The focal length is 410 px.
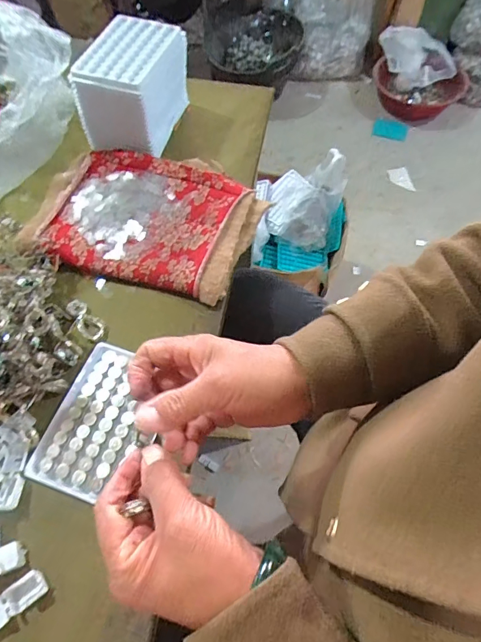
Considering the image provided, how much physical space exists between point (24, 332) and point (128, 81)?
28.8 centimetres

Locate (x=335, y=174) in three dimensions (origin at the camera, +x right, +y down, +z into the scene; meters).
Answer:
(0.214, -0.329, 0.909)

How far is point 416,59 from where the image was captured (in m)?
1.547

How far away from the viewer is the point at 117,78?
17.46 inches

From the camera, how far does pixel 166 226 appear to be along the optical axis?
458 mm

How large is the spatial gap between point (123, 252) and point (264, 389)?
25.8cm

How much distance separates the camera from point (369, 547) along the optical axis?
0.207 meters

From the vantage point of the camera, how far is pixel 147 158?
489 millimetres

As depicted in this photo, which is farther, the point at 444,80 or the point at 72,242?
the point at 444,80

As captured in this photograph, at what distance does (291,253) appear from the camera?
101.9 centimetres

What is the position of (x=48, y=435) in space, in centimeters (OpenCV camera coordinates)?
(-16.7, 9.9, 36.3)

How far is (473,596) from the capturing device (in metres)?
0.170

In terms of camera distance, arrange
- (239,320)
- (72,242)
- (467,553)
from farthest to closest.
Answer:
(239,320)
(72,242)
(467,553)

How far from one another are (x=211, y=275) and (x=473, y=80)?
5.422 feet

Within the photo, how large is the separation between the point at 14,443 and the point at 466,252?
0.405 meters

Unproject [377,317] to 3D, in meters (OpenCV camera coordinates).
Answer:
(0.093, -0.003, 0.277)

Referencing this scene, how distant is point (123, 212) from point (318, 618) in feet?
1.342

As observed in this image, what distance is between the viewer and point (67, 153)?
1.714 feet

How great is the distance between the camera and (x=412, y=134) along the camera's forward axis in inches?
62.51

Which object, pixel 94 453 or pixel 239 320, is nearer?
pixel 94 453

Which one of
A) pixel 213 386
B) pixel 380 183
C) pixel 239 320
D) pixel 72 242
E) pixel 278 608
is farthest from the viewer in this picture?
pixel 380 183

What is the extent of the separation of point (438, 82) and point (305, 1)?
59.1cm

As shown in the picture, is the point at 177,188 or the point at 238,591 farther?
the point at 177,188
